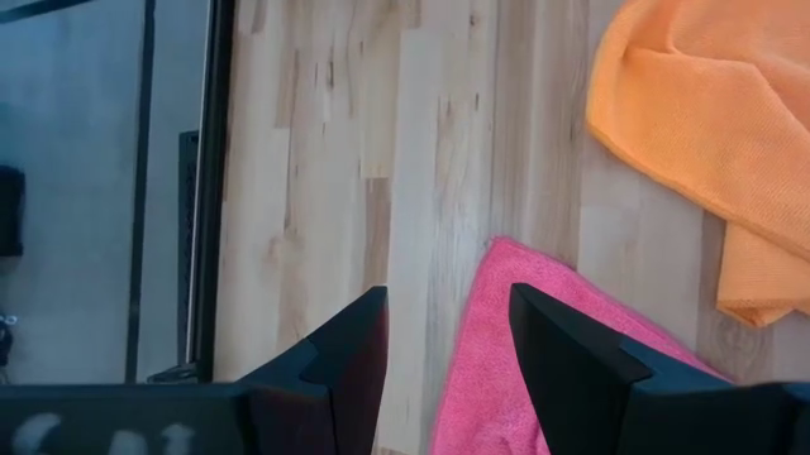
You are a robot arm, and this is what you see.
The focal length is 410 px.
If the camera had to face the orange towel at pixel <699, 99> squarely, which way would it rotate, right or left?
right

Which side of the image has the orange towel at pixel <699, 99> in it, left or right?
right

